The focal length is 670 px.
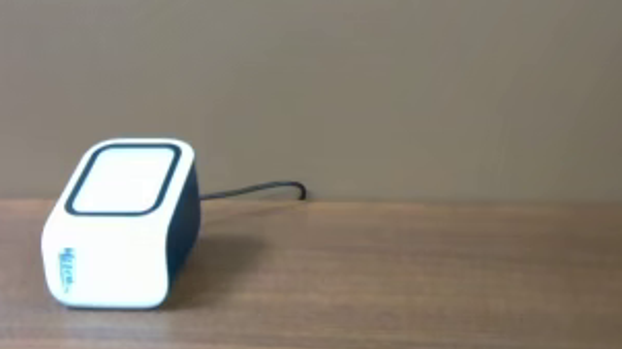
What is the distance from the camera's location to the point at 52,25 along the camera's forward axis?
631 mm

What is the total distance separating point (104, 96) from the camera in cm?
64.9

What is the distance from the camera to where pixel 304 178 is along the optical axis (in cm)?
64.7

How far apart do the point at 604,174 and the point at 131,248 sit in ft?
1.355

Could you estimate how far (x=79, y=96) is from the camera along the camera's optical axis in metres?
0.653

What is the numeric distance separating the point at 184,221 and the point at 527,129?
0.307 meters

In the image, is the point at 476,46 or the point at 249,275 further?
the point at 476,46

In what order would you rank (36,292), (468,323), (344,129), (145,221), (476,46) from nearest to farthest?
(468,323) → (145,221) → (36,292) → (476,46) → (344,129)

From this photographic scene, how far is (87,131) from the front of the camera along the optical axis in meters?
0.667

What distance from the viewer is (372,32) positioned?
58.1 cm

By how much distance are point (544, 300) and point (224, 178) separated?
0.332 meters

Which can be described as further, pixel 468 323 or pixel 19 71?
pixel 19 71

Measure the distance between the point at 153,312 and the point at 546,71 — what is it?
0.375 meters

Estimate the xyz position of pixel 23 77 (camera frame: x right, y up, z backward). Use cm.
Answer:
(-26.2, 8.8, -65.5)

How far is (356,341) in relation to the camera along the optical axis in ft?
1.421

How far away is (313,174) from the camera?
2.112 feet

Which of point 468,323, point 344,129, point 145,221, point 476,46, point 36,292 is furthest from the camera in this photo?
point 344,129

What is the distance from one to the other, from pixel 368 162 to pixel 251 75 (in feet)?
0.434

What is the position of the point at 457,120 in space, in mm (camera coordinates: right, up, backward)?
(133, 48, -598)

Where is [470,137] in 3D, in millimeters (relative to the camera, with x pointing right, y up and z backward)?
(146, 34, -602)

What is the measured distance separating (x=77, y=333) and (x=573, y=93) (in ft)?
1.439

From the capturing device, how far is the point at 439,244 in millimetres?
549

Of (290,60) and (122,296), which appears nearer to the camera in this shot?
(122,296)
